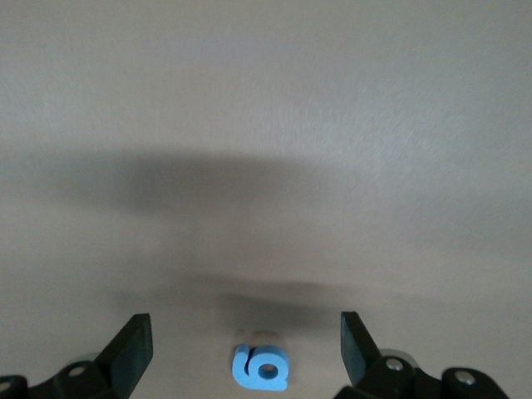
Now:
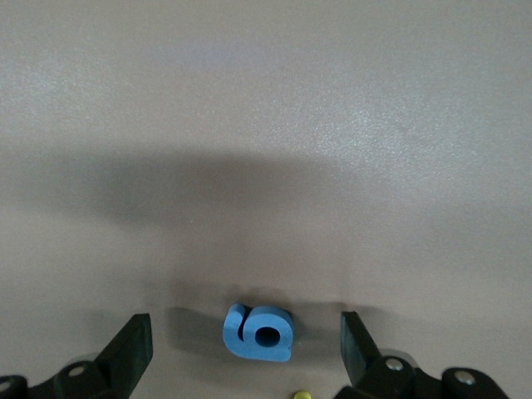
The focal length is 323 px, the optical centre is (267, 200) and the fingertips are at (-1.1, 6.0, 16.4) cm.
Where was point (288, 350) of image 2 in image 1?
[284, 381]
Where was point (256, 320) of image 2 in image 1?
[258, 358]
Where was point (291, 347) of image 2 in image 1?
[287, 378]
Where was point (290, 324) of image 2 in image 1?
[286, 360]
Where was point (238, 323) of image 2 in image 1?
[244, 361]
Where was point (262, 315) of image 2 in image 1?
[263, 354]
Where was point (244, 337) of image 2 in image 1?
[249, 372]
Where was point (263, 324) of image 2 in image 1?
[264, 361]
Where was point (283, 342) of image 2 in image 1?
[281, 374]
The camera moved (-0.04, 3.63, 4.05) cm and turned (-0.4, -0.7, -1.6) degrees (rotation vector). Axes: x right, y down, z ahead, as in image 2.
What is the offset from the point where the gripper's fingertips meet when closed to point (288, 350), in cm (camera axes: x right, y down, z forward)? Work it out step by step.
Same point in image 1: (284, 381)
Lens distortion: small
Corrected for the turn = (284, 381) rotated by (0.4, 0.7, 1.6) degrees = (283, 379)
Parallax in y = 379 - 350 = 29 px
Pixels from centre = 379 - 200 = 179 px
Depth = (focal length * move down - pixels from centre * move ahead) / parallax = (323 * 3.63 - 179 * 4.05) / 29 = (1172.49 - 724.95) / 29 = 447.54 / 29 = 15.4 cm
Right of the camera = (x - centre x) * depth / focal length = (288 - 267) * 15.4 / 323 = 1.0 cm
Down from the camera = (y - centre y) * depth / focal length = (350 - 200) * 15.4 / 323 = 7.2 cm
From the fingertips = (right, down, depth) - fingertips = (1.0, 7.2, 15.4) - (-1.1, 6.0, 16.4) = (2.1, 1.2, -1.0) cm
If I closed now, would that point be between the fingertips? maybe
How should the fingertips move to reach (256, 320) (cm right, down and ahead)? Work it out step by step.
Same point in image 1: (258, 358)
Lens distortion: small
Corrected for the turn = (258, 358) rotated by (0.4, 0.7, 1.6) degrees = (258, 355)
Parallax in y = 355 - 320 = 35 px
Pixels from centre = 355 - 200 = 155 px
Depth = (focal length * move down - pixels from centre * move ahead) / parallax = (323 * 3.63 - 155 * 4.05) / 35 = (1172.49 - 627.75) / 35 = 544.74 / 35 = 15.6 cm
Right of the camera = (x - centre x) * depth / focal length = (256 - 267) * 15.6 / 323 = -0.5 cm
Down from the camera = (y - centre y) * depth / focal length = (320 - 200) * 15.6 / 323 = 5.8 cm
From the fingertips = (right, down, depth) - fingertips = (-0.5, 5.8, 15.6) - (-1.1, 6.0, 16.4) = (0.6, -0.2, -0.8) cm
If I closed now, would that point be between the fingertips? yes
